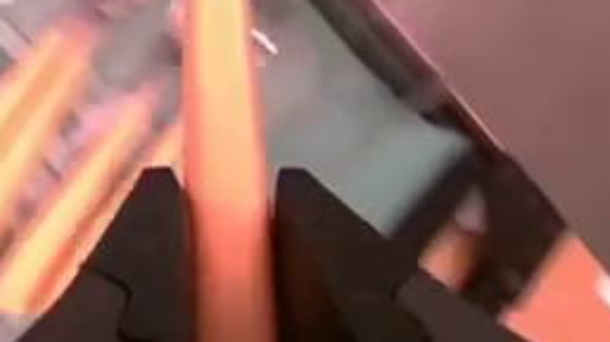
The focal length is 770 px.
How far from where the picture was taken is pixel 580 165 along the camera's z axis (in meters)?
1.322

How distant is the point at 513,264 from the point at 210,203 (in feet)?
1.214

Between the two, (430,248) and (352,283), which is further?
(430,248)

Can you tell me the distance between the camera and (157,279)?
0.242 feet

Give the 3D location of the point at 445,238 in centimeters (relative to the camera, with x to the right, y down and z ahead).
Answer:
(6.9, 3.3, 42.1)

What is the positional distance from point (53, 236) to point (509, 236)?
246mm

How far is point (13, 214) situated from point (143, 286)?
26.7 cm

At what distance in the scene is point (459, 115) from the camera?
43.7 cm

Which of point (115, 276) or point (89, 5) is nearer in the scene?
point (115, 276)

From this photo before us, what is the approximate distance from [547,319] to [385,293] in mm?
403

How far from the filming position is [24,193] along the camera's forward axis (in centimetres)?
31.9

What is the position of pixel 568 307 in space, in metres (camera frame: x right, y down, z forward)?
(0.140, 0.073, 0.465)

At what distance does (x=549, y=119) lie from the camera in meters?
1.296

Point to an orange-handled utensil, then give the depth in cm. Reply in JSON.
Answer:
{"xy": [219, 119], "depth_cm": 10.2}

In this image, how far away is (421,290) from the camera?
0.249 feet

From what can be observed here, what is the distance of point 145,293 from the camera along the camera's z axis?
70 millimetres

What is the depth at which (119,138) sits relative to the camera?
1.128 feet
